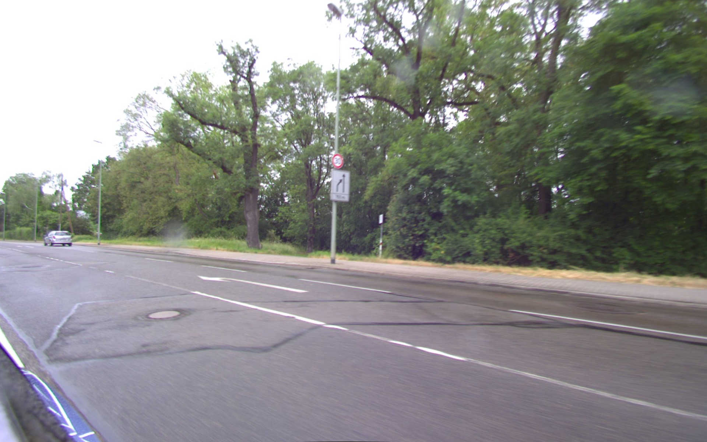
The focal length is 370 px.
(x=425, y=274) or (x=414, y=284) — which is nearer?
(x=425, y=274)

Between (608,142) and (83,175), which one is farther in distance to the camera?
(83,175)

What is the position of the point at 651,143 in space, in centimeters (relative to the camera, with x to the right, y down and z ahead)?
(803, -196, 972)

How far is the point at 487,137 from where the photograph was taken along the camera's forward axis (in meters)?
16.7

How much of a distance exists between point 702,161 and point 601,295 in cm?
476

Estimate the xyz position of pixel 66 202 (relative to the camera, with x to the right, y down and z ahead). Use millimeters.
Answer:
(-44684, -2677, 58258)

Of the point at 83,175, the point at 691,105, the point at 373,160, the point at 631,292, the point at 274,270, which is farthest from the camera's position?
the point at 83,175

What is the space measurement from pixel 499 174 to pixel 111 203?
190 ft

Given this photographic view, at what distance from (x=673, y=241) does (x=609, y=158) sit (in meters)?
4.64

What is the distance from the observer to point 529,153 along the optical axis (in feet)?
51.2

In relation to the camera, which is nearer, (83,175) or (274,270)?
(274,270)

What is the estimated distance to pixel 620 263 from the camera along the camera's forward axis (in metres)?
12.9

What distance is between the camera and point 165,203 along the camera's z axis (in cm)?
4067

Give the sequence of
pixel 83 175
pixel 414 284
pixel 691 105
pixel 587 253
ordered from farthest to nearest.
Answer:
1. pixel 83 175
2. pixel 414 284
3. pixel 587 253
4. pixel 691 105

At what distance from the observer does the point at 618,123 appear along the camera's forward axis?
40.4 feet

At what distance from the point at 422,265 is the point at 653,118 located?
813cm

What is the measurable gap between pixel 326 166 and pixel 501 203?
35.9m

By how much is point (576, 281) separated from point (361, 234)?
96.8 ft

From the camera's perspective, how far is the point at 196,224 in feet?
142

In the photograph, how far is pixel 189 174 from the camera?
141 feet

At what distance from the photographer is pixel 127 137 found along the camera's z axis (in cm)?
4012

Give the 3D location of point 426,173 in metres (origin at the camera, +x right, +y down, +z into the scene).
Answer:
(3.67, -2.09, 17.21)

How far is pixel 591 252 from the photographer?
12.9 meters
